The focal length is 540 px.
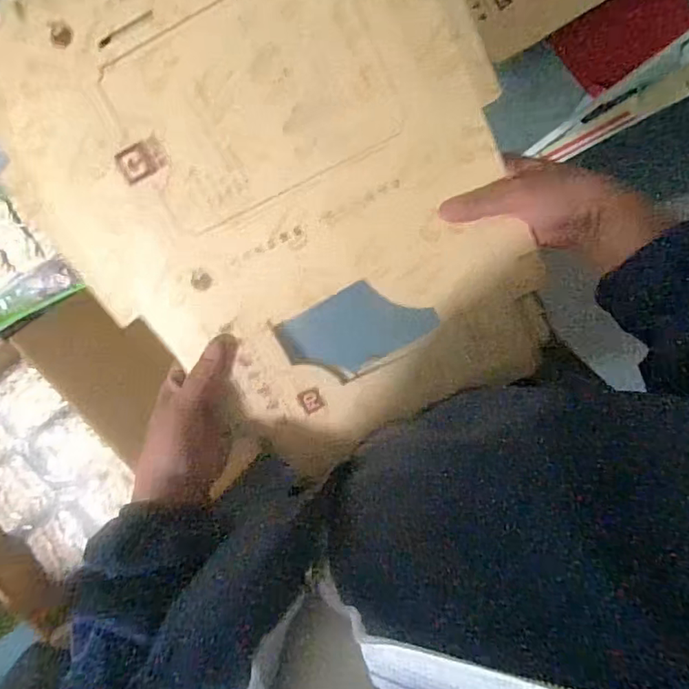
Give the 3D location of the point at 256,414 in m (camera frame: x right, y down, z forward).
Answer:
(-0.080, 0.061, 0.499)

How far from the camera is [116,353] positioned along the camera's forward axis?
1.064 metres

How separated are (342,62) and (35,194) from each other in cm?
27.7

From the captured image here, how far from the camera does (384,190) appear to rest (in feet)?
1.373

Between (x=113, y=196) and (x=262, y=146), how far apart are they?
0.424ft

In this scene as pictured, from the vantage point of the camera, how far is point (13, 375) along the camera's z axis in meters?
1.208

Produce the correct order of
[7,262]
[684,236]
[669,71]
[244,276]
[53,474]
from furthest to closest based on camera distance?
[53,474] → [7,262] → [669,71] → [244,276] → [684,236]

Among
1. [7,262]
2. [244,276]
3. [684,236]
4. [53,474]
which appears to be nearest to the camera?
[684,236]

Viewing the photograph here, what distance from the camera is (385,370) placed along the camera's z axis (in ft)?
1.600

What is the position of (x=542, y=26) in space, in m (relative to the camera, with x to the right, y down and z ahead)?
(0.270, -0.434, 0.682)

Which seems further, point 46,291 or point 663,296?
point 46,291

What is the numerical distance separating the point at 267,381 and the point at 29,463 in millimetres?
995

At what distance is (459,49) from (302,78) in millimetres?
121

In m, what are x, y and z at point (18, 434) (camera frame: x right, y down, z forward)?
(-0.705, 0.190, 1.211)

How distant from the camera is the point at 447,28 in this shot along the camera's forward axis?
0.378 metres

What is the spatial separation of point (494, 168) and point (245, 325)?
0.806ft

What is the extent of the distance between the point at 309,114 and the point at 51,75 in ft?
0.668

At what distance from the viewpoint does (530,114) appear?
27.63 inches

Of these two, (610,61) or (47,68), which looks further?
(610,61)

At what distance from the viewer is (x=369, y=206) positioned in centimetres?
42.7

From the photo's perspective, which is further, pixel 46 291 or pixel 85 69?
pixel 46 291

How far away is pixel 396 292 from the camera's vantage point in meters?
0.461

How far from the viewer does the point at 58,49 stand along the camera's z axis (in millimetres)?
397
